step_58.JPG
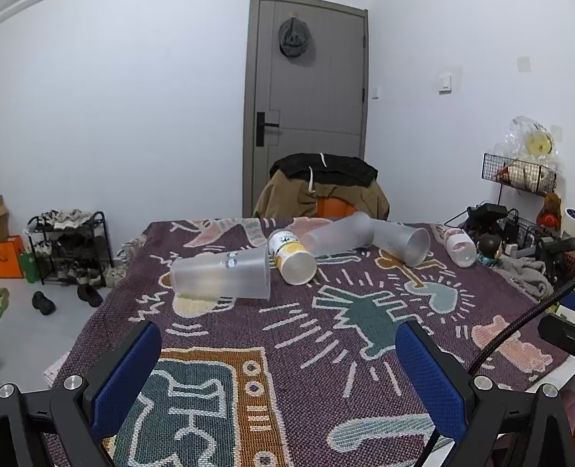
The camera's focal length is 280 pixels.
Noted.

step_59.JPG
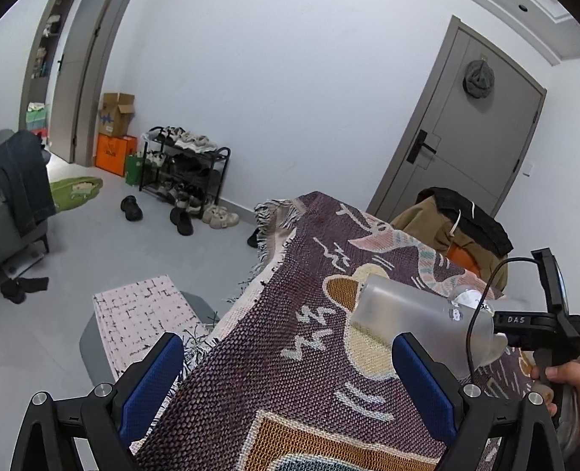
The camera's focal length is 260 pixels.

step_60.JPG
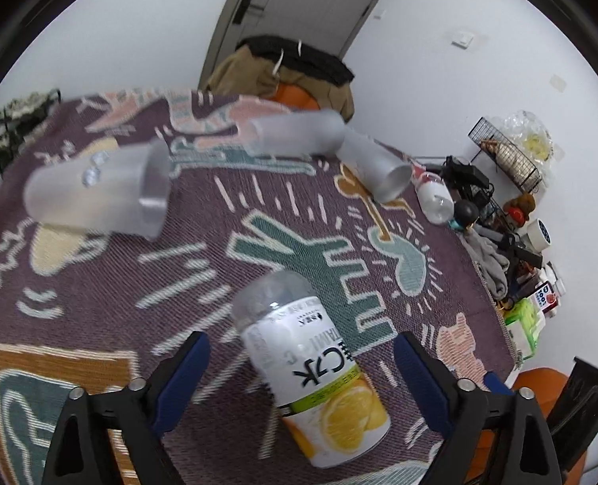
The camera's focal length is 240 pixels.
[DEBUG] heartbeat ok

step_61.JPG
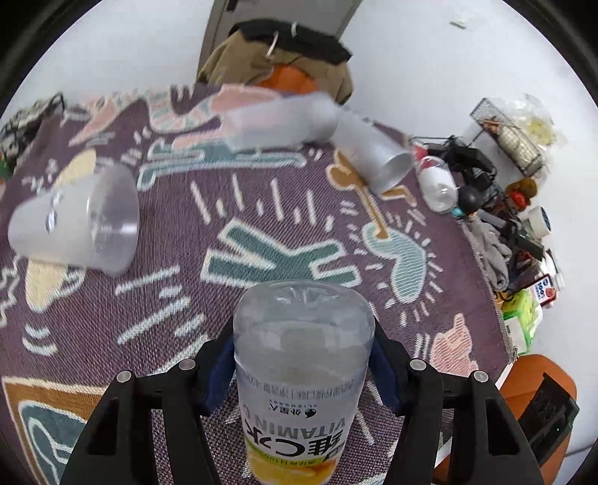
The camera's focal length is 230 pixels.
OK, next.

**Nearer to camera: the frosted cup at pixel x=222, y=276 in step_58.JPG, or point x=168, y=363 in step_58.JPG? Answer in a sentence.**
Between the frosted cup at pixel x=222, y=276 in step_58.JPG and point x=168, y=363 in step_58.JPG, the one that comes first in depth is point x=168, y=363 in step_58.JPG.

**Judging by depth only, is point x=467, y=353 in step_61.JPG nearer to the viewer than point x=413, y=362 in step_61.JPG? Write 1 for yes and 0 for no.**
0

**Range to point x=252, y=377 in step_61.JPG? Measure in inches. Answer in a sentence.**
Point x=252, y=377 in step_61.JPG has a depth from the camera of 3.0 in.

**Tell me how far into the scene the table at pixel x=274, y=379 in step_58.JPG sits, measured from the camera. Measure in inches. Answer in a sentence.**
Seen from the camera, the table at pixel x=274, y=379 in step_58.JPG lies at a depth of 11.1 in.

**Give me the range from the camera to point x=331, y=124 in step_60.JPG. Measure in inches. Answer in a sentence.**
Point x=331, y=124 in step_60.JPG is at a depth of 14.2 in.

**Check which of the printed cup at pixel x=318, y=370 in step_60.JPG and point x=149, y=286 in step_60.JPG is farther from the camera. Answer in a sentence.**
When the printed cup at pixel x=318, y=370 in step_60.JPG and point x=149, y=286 in step_60.JPG are compared by camera distance, the farther is point x=149, y=286 in step_60.JPG.

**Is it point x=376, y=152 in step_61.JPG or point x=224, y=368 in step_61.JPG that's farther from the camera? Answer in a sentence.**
For point x=376, y=152 in step_61.JPG versus point x=224, y=368 in step_61.JPG, the deeper object is point x=376, y=152 in step_61.JPG.

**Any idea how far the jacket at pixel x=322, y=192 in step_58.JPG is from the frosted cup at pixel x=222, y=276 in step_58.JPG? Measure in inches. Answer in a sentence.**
The segment joining the jacket at pixel x=322, y=192 in step_58.JPG and the frosted cup at pixel x=222, y=276 in step_58.JPG has a length of 38.2 in.

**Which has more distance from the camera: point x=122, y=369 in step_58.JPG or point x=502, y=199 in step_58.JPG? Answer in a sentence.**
Of point x=502, y=199 in step_58.JPG and point x=122, y=369 in step_58.JPG, the one with the larger depth is point x=502, y=199 in step_58.JPG.

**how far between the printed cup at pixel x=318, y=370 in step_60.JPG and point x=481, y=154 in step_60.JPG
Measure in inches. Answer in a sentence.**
Taking depth into account, the printed cup at pixel x=318, y=370 in step_60.JPG and point x=481, y=154 in step_60.JPG are 38.9 in apart.

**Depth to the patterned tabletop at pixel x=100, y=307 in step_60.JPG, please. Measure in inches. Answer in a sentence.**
The patterned tabletop at pixel x=100, y=307 in step_60.JPG is at a depth of 5.5 in.

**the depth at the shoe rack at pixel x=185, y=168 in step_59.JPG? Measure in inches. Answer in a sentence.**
The depth at the shoe rack at pixel x=185, y=168 in step_59.JPG is 66.0 in.

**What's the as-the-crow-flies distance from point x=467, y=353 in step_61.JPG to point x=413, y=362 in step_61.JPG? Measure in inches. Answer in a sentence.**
A straight line from point x=467, y=353 in step_61.JPG to point x=413, y=362 in step_61.JPG would be 11.2 in long.

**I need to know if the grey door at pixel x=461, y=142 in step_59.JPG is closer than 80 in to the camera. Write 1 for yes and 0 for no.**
1

